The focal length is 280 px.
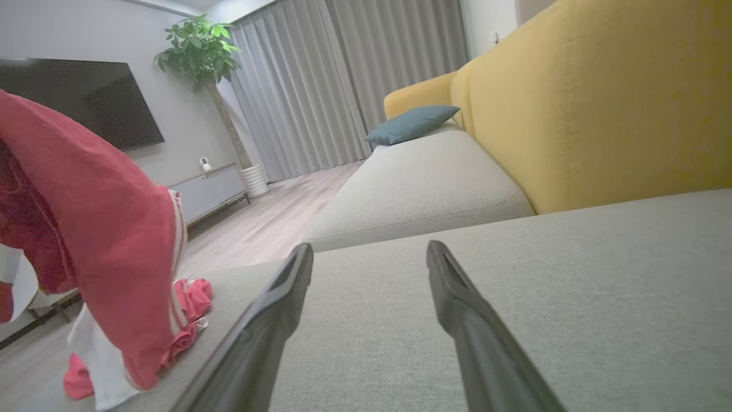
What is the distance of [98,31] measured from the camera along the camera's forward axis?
2.412m

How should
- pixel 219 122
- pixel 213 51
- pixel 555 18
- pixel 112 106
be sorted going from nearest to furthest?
pixel 555 18 → pixel 112 106 → pixel 213 51 → pixel 219 122

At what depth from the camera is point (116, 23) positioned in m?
2.582

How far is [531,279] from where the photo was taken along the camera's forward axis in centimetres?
26.9

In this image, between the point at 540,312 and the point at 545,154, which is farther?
the point at 545,154

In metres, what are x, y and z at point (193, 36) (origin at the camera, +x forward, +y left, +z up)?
(2.999, 1.779, 1.752)

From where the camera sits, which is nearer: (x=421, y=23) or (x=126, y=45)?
(x=126, y=45)

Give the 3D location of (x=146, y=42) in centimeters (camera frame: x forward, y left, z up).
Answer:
(284.6, 217.8, 162.4)

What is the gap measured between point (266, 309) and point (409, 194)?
64.3 cm

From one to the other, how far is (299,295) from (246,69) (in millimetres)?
4509

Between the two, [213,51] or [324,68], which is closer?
[213,51]

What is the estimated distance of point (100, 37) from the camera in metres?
2.424

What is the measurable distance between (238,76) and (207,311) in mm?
4281

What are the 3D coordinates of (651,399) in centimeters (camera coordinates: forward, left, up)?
(14.9, -16.9, -11.4)

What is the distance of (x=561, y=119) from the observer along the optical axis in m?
0.472

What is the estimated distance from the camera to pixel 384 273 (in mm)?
355

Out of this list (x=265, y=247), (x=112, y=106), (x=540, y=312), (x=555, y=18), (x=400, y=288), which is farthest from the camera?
(x=112, y=106)

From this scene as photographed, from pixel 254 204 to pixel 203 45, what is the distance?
68.37 inches

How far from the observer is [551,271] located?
27.3 centimetres

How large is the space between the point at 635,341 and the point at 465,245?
0.201 metres

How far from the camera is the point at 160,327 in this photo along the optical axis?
0.901ft

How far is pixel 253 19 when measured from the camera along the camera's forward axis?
3.677m

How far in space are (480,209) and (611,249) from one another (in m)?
0.314
